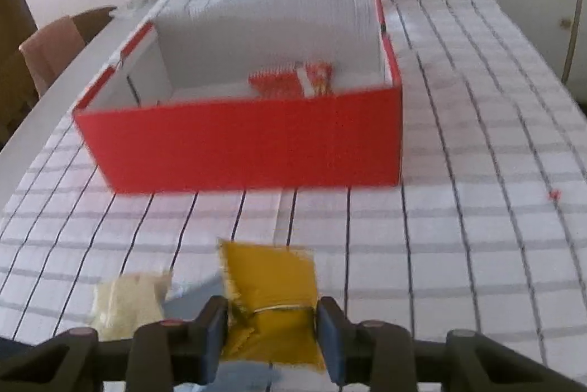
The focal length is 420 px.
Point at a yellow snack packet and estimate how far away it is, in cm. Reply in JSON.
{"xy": [271, 274], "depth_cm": 14.3}
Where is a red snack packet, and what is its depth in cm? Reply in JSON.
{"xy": [293, 79], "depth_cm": 43.8}
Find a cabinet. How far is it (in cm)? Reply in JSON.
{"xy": [583, 12], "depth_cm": 67.5}
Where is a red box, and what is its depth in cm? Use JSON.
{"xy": [248, 140], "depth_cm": 32.2}
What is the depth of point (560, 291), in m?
0.252
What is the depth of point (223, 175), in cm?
36.1
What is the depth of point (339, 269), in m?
0.306
